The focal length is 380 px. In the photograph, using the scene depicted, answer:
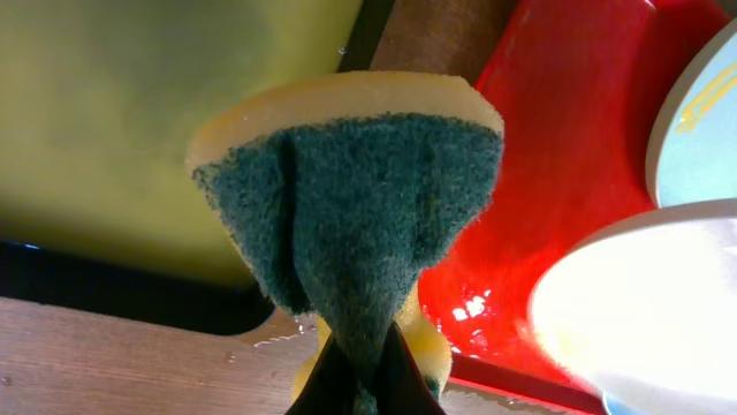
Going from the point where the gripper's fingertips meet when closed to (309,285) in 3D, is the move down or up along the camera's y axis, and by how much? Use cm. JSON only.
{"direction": "up", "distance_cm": 1.8}

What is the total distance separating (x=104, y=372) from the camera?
0.23 m

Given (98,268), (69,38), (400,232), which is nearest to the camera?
(400,232)

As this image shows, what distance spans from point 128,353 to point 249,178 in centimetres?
23.2

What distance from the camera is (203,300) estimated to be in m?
0.21

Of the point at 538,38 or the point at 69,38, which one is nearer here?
the point at 69,38

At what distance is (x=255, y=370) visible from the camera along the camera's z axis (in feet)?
0.85

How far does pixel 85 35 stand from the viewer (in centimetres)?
17.1

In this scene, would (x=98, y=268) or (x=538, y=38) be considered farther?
(x=538, y=38)

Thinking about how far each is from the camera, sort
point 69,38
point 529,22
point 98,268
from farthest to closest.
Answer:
point 529,22
point 98,268
point 69,38

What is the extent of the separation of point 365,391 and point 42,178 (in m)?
0.20

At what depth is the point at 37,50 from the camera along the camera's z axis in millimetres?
169

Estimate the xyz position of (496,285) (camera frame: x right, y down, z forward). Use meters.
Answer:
(0.095, 0.058, 0.280)

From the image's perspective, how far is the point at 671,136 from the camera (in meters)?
0.27

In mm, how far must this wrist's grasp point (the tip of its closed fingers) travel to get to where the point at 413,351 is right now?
20

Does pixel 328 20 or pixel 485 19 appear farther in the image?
pixel 485 19

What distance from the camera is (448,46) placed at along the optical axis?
0.22 metres

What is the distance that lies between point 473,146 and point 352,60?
14.3 cm

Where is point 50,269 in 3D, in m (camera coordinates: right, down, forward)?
(-0.161, 0.031, 0.187)

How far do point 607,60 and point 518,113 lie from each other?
2.75 inches

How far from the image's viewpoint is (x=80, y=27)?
16.9cm

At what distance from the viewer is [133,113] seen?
18.6 centimetres

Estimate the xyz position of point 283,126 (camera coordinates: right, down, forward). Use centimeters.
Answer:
(-1.5, -1.4, 6.6)

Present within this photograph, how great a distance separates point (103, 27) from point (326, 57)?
104 millimetres

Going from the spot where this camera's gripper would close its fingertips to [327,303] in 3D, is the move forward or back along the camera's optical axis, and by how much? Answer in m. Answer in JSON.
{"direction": "back", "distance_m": 0.021}

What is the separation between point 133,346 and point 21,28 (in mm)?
179

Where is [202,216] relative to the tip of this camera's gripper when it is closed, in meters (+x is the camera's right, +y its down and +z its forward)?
(-0.094, -0.029, 0.115)
